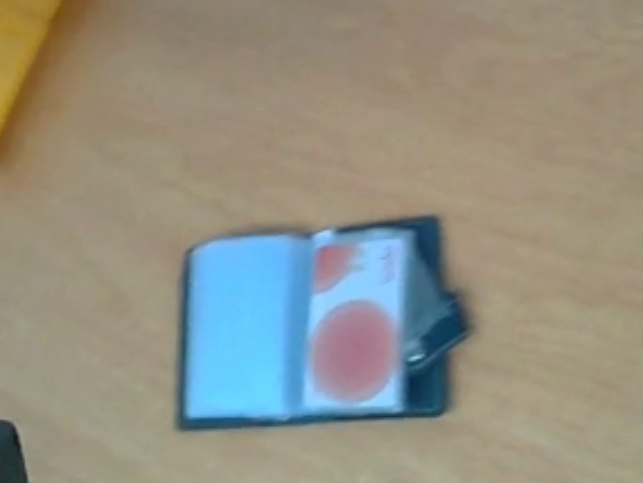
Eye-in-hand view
- What's the camera's distance to the spot at pixel column 472, row 172 in millimetres? Answer in a sentence.
- The depth is 473 mm.
- The spot at pixel column 242, row 123 — depth in millimetres? Answer in a sentence.
- Its depth is about 543 mm.
- What's nearer the camera in this picture, the spot at pixel column 630, row 287 or the spot at pixel column 104, row 217? Answer in a sentence.
- The spot at pixel column 630, row 287 is nearer.
- Depth estimate for the spot at pixel column 294, row 402, please. Report lengths in millimetres. Answer in a sentence.
- That's 472 mm.
- Work out how far the spot at pixel column 630, row 287 is from the spot at pixel column 170, row 113. Report lengths in millimetres. Tell me briefly.
- ~302 mm
- I'd like to know which is nearer the camera: the spot at pixel column 400, row 267 or the spot at pixel column 170, row 113. Answer in a sentence.
- That would be the spot at pixel column 400, row 267.
